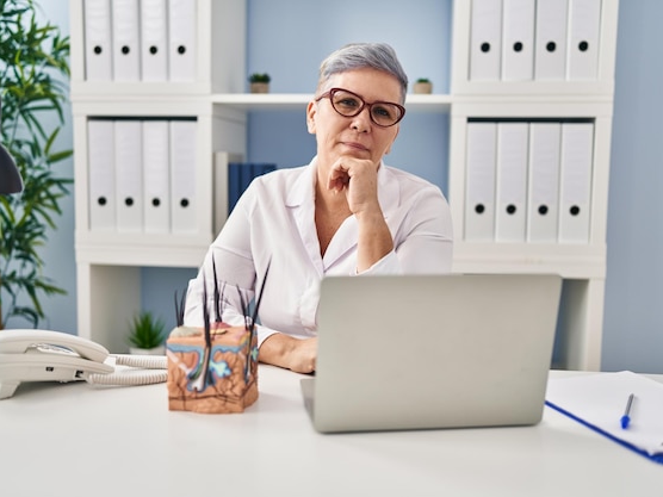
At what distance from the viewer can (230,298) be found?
155 cm

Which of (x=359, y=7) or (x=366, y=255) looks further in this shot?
(x=359, y=7)

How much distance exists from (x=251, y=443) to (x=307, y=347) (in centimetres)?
39

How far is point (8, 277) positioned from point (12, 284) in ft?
0.86

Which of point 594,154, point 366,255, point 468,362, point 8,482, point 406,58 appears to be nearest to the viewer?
point 8,482

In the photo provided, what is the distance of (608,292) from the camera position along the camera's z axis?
8.02 feet

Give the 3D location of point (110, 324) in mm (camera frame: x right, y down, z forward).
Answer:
(-767, 265, 2406)

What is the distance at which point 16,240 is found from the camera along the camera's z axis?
2496 millimetres

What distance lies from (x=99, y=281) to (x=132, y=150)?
0.46 meters

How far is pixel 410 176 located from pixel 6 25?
1.60 meters

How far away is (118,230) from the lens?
7.34 feet

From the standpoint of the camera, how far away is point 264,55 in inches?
98.1

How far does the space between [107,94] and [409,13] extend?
3.47ft

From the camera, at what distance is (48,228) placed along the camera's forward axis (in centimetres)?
266

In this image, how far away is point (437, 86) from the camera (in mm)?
2424

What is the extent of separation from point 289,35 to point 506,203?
3.26 ft

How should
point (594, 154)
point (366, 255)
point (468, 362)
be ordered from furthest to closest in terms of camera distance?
point (594, 154) → point (366, 255) → point (468, 362)

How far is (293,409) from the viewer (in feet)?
3.28

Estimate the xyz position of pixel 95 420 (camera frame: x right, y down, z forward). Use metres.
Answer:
(-0.32, 0.23, 0.94)

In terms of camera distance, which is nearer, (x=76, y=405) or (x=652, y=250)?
(x=76, y=405)

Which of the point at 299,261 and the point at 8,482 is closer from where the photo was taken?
the point at 8,482

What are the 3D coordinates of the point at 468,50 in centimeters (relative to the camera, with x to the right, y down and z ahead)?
(40, -59, 205)

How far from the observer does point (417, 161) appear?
2473mm
